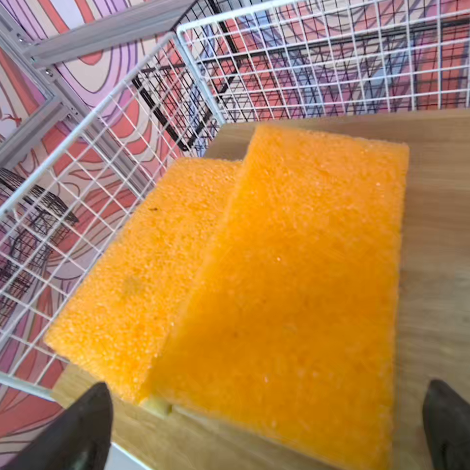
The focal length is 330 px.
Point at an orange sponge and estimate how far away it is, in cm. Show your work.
Pixel: (277, 358)
Endpoints: (265, 436), (380, 142)
Size in the image = √((380 − 265)² + (436 − 142)²) = 316 px
True size ≈ 11.1 cm
Distance = focal length × true size ÷ size in the image = 330 × 11.1 ÷ 316 = 11.6 cm
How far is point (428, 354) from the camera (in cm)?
11.0
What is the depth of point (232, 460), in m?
0.113
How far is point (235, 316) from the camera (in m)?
0.118
